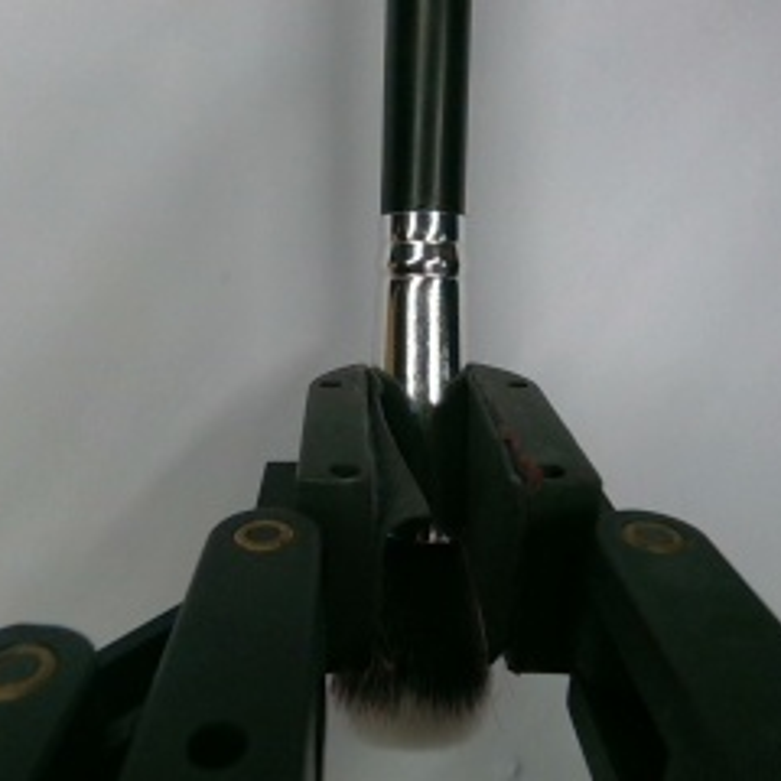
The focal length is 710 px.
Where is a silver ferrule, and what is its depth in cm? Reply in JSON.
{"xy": [421, 268], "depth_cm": 8.4}
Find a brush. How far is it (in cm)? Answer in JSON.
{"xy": [421, 675], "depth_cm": 8.5}
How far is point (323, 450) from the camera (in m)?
0.076
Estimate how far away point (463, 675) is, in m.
0.085
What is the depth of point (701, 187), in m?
0.126
